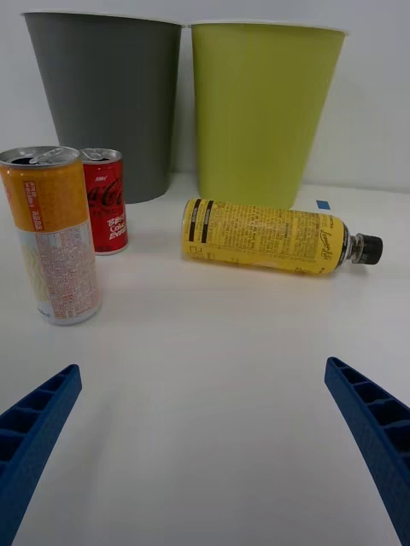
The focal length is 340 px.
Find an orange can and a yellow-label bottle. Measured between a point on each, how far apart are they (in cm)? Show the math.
Orange can: pixel (53, 233), depth ≈ 23.1 cm
Yellow-label bottle: pixel (267, 236), depth ≈ 33.4 cm
Difference in the image plane ≈ 16.8 cm
Depth difference = 33.4 - 23.1 = 10.3 cm
Straight-line distance = √(difference in the image plane² + depth difference²) = √(16.8² + 10.3²) = 19.7 cm
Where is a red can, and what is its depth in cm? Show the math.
Pixel: (106, 200)
Edge pixels: (100, 149), (115, 252)
Apparent size = √((115 - 100)² + (252 - 149)²) = 104 px
Physical size ≈ 11.0 cm
Depth = focal length · physical size / apparent size = 340 · 11.0 / 104 = 36.0 cm
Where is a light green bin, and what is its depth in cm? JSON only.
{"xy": [260, 111], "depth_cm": 40.9}
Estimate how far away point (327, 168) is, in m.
0.62
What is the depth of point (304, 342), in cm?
27.9
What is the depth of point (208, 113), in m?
0.44
